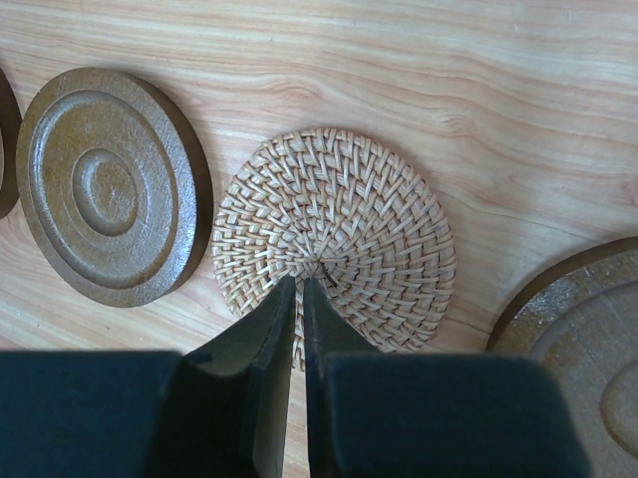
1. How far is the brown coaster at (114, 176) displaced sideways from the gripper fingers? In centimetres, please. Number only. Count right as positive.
-9
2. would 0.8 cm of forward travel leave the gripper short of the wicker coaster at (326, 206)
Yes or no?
yes
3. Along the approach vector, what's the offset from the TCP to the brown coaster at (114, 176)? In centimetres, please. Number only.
5
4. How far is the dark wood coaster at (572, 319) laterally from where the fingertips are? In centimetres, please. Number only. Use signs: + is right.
+9
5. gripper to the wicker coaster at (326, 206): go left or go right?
right
